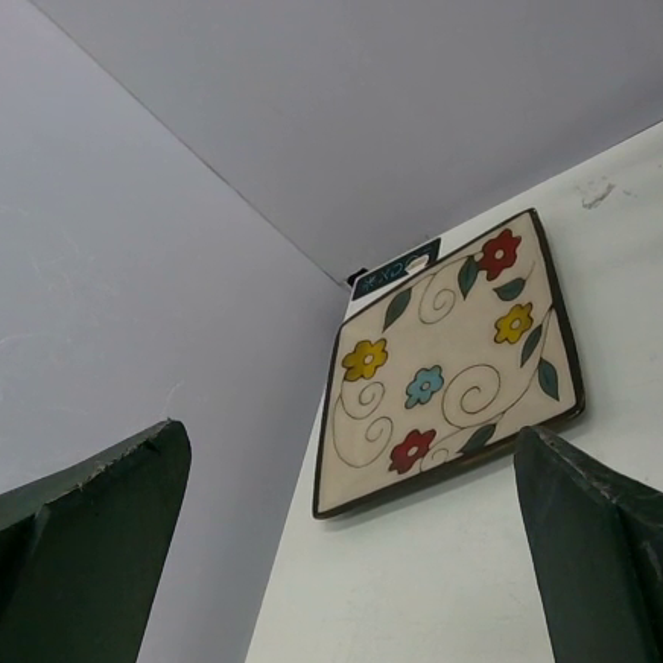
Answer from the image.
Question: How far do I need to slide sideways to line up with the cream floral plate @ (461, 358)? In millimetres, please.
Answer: Best guess: 70 mm right.

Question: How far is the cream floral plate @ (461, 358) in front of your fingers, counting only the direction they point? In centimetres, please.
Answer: About 20.1 cm along the axis.

